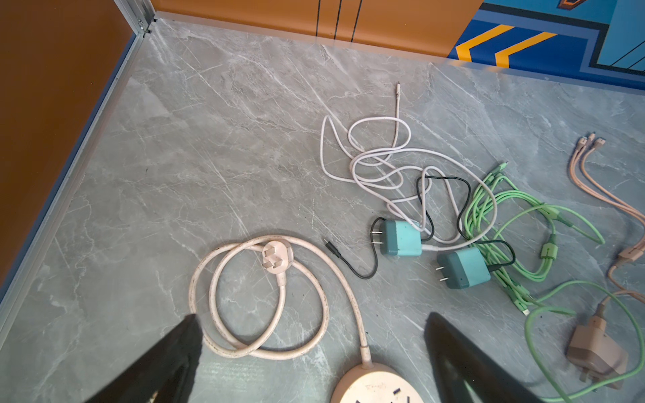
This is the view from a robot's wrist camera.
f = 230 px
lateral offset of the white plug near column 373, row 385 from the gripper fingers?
right: 0.061 metres

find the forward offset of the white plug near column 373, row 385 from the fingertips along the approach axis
0.062 metres

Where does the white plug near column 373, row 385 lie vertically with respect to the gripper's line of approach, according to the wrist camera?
down: 0.172 metres

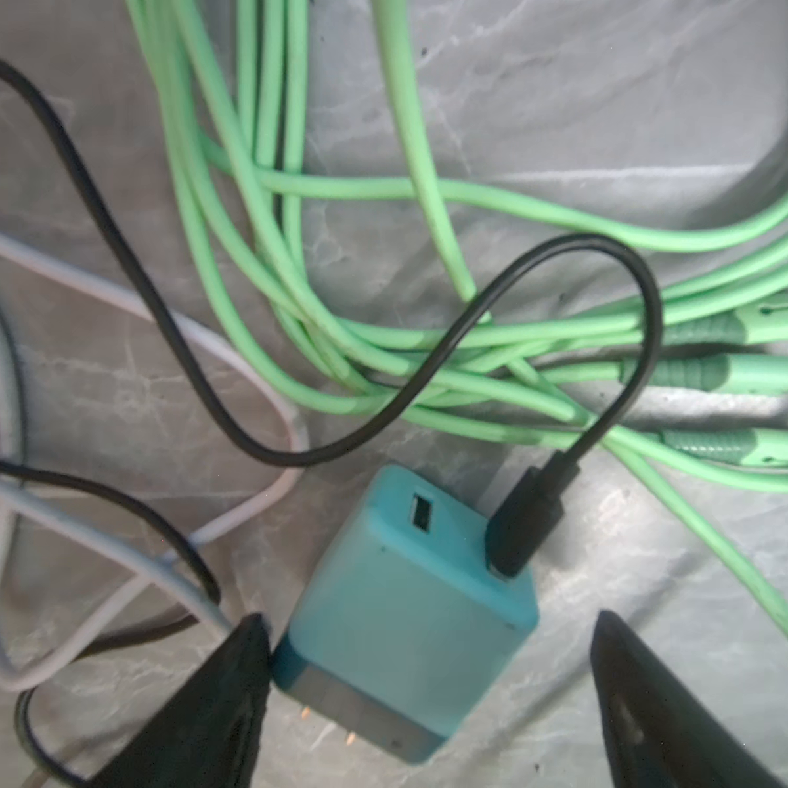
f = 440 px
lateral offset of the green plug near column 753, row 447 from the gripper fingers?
right: 0.067 metres

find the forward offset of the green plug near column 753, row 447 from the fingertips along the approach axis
0.014 metres

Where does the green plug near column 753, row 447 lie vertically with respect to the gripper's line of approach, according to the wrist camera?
up: 0.036 metres

